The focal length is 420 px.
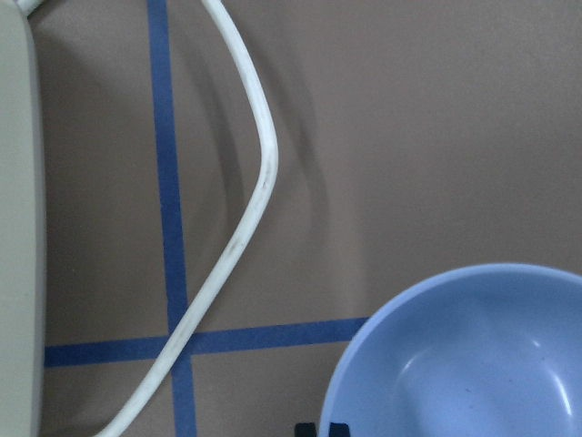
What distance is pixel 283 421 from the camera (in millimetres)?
195

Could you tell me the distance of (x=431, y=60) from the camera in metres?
0.207

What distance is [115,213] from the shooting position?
208 millimetres

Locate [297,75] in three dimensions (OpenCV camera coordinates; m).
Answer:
(0.003, -0.072, 0.210)

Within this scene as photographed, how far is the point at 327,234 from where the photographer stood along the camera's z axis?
20.2cm

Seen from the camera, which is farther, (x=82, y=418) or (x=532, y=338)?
(x=82, y=418)

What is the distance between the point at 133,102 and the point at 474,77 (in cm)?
16.9

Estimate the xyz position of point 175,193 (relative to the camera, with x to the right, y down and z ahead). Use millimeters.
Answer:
(-56, -13, 207)

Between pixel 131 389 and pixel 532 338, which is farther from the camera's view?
pixel 131 389

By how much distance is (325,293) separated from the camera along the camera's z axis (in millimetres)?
200

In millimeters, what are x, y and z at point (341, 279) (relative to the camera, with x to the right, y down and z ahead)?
(24, 28, 200)

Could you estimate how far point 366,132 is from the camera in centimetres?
20.6

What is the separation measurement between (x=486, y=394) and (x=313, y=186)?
12.0 cm

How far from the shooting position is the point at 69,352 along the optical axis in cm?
20.2

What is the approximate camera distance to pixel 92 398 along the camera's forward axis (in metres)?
0.200

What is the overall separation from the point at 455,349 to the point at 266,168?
0.374ft

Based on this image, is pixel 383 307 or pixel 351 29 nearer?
pixel 383 307

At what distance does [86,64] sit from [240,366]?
6.69 inches

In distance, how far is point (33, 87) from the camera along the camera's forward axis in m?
0.191

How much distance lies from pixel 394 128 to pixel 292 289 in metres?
0.092

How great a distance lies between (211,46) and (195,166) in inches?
2.42
